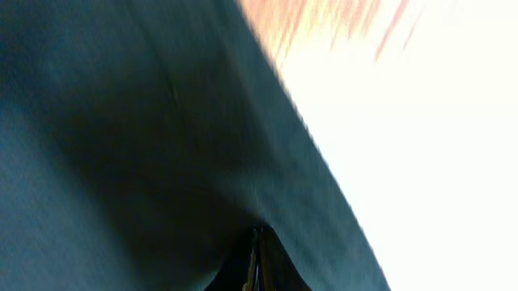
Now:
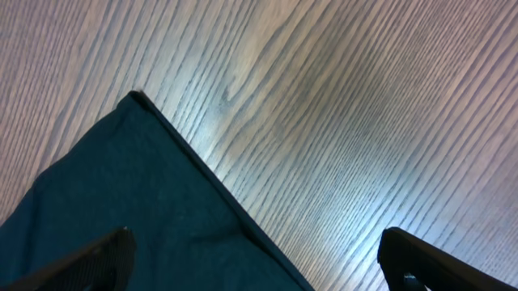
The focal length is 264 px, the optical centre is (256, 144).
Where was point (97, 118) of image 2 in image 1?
out of view
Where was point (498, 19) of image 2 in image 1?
out of view
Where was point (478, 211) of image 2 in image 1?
out of view
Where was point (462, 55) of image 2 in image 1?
out of view
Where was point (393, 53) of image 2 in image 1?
out of view
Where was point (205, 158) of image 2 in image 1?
out of view
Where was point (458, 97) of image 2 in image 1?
out of view
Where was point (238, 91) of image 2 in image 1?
out of view
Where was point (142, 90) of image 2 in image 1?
out of view
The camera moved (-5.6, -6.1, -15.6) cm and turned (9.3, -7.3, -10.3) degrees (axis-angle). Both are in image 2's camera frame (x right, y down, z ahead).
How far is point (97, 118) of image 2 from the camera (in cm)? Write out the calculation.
Same point in image 1: out of view, so can't triangulate
Depth ≈ 22.5 cm
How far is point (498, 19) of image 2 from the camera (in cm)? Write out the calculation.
Same point in image 1: out of view, so can't triangulate
Depth ≈ 20.5 cm
